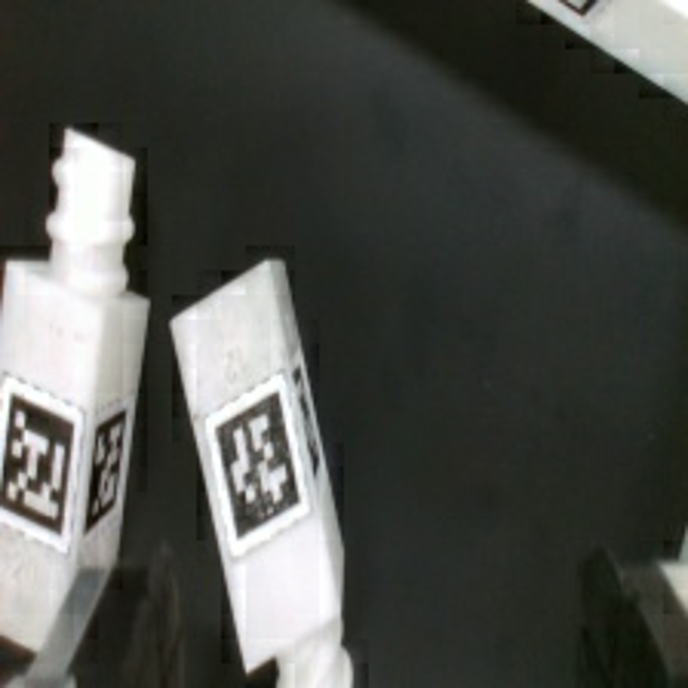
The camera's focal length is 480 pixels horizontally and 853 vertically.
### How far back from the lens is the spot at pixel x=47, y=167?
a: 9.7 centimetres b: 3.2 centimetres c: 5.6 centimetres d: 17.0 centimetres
d: 17.0 centimetres

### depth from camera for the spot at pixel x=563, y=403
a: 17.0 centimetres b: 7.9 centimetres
a: 17.0 centimetres

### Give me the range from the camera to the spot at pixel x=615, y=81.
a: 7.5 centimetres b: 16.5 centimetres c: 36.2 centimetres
b: 16.5 centimetres

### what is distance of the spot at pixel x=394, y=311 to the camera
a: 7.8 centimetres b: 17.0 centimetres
b: 17.0 centimetres

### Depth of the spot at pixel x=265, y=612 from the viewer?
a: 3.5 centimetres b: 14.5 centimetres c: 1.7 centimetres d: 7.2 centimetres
b: 14.5 centimetres

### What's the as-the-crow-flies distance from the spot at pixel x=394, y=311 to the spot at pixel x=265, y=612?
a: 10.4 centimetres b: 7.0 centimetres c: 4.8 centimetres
b: 7.0 centimetres

